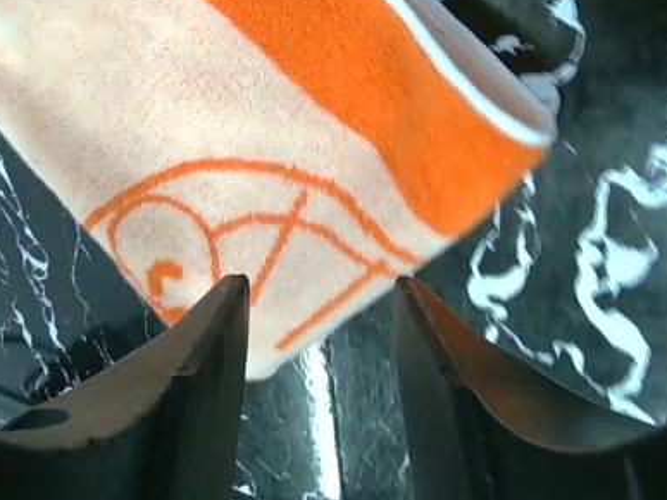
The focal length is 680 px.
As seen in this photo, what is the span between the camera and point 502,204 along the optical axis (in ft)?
0.771

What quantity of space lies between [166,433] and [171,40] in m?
0.198

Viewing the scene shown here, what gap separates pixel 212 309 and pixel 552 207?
144 mm

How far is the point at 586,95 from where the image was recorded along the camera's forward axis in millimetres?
203

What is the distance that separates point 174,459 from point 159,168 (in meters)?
0.215

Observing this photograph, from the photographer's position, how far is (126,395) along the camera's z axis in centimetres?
8.4

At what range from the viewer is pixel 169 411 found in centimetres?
8.1

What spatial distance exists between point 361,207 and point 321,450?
6.57 inches

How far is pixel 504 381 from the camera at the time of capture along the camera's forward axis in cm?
8.9

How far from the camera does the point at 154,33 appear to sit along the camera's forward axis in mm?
248

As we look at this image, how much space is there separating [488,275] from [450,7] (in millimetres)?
98

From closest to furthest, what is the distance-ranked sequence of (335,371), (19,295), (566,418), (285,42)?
(566,418)
(285,42)
(335,371)
(19,295)

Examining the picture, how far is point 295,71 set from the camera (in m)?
0.225

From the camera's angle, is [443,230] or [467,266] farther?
[467,266]

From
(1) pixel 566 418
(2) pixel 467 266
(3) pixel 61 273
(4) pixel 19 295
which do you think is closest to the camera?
(1) pixel 566 418

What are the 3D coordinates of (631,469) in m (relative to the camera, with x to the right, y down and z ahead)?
(0.019, 0.014, 0.044)

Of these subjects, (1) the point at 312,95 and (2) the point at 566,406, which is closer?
(2) the point at 566,406

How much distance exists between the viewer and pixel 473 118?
0.194 m

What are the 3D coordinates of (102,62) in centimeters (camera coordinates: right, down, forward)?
(-9.4, -7.6, 26.8)

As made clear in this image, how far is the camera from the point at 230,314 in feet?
0.400

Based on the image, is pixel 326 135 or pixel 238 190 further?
pixel 238 190

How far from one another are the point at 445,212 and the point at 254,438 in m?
0.212

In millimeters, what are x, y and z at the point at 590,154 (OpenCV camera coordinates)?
(81, -30, 211)
